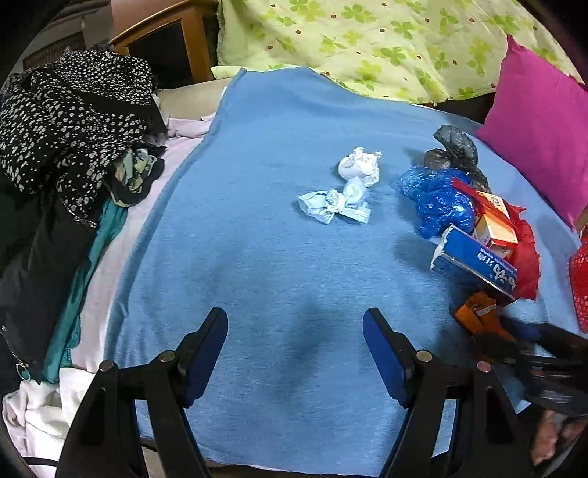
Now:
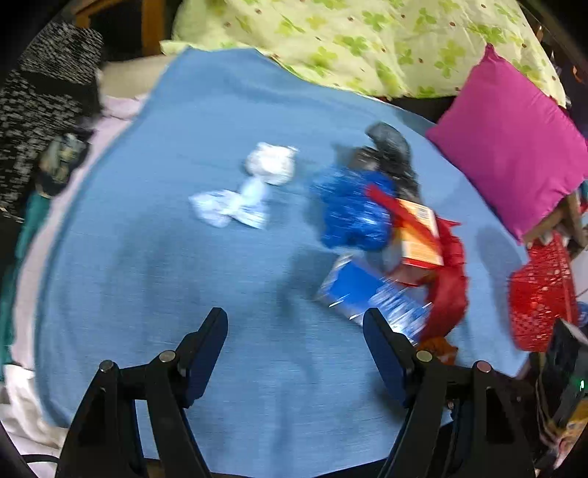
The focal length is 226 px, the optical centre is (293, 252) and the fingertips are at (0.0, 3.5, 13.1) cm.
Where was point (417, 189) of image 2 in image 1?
[486, 182]
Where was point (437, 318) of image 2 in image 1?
[522, 288]
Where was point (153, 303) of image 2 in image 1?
[265, 297]
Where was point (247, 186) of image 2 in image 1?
[348, 186]
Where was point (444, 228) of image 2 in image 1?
[514, 213]
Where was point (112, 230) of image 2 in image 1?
[212, 231]
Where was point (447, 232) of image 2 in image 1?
[517, 216]
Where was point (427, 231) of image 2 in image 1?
[502, 215]
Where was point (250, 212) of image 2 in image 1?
[356, 208]
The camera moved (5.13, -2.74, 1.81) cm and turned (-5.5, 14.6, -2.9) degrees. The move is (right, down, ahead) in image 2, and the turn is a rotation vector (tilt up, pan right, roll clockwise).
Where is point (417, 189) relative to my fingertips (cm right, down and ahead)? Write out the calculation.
In image 1: (486, 182)
Lens distortion: too large to triangulate
Depth by eye ~ 23.6 cm
Right of the camera ~ 15.0 cm
Down from the camera ~ -7.6 cm
Offset = (right, down, depth) - fingertips = (15.0, -7.6, 23.6) - (0.0, 3.5, 13.1) = (15.0, -11.1, 10.5) cm
If I closed now, would that point be between the fingertips? no
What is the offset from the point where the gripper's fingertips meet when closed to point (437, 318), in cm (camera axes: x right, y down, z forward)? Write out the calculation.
In image 1: (522, 288)
Lens distortion: too large to triangulate
Depth by eye ~ 15.8 cm
Right of the camera ~ 12.2 cm
Down from the camera ~ 5.6 cm
Offset = (right, down, depth) - fingertips = (12.2, 5.6, 15.8) - (0.0, 3.5, 13.1) = (12.2, 2.1, 2.7) cm
If I closed now, would that point be between the fingertips? no
